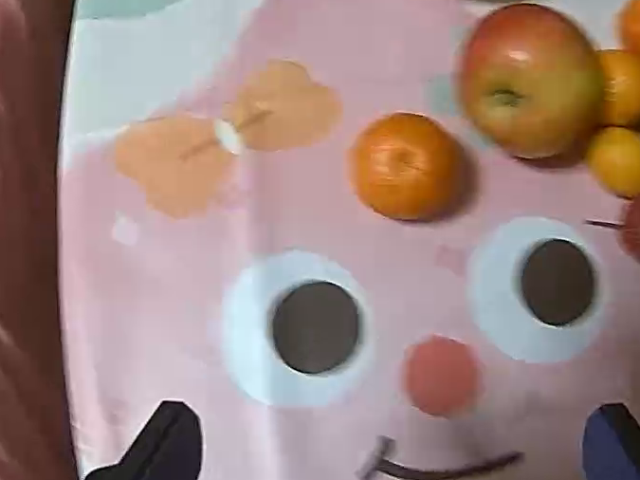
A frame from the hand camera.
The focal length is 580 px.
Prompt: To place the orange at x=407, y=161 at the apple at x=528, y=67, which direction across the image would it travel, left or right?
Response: right

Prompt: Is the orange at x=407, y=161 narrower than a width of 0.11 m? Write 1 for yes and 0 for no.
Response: 1

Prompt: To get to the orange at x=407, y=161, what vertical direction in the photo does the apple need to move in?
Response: down

